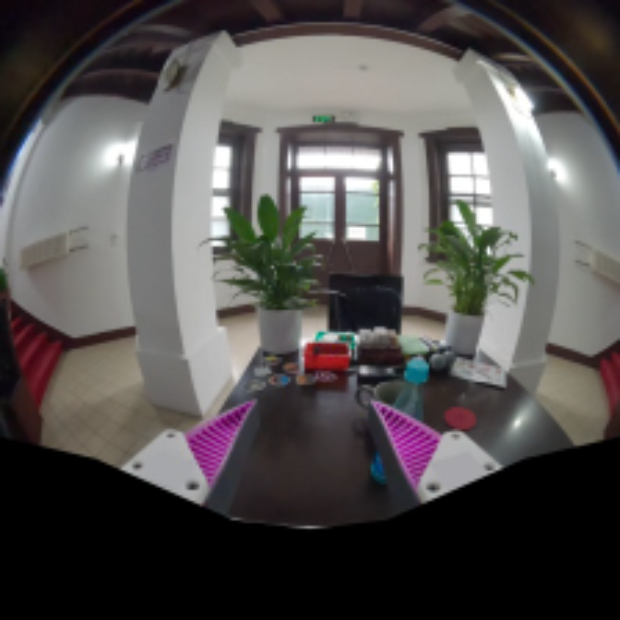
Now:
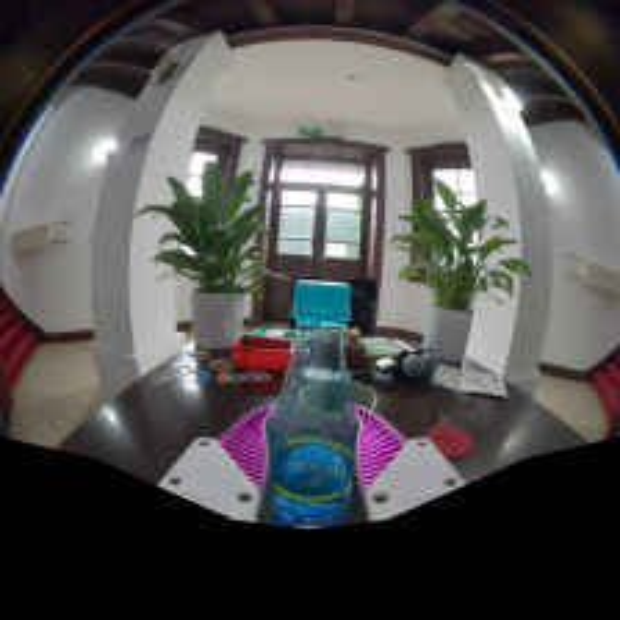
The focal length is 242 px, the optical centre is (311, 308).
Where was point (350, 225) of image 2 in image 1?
[369, 208]
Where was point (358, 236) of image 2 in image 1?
[377, 219]
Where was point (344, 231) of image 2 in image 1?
[364, 214]
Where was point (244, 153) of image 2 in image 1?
[260, 142]
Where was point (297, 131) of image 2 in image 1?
[311, 118]
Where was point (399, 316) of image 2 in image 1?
[420, 297]
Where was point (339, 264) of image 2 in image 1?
[360, 246]
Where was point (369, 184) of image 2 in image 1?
[385, 167]
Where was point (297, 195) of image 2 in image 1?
[315, 180]
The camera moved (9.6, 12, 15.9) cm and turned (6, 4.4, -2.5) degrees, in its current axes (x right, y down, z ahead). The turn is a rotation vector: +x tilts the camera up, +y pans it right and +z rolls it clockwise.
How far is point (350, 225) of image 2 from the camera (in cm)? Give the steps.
Match in image 1: (369, 208)
Lens distortion: too large to triangulate
Depth ≈ 359.4 cm
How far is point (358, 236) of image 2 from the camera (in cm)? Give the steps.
Match in image 1: (377, 219)
Lens distortion: too large to triangulate
Depth ≈ 361.7 cm
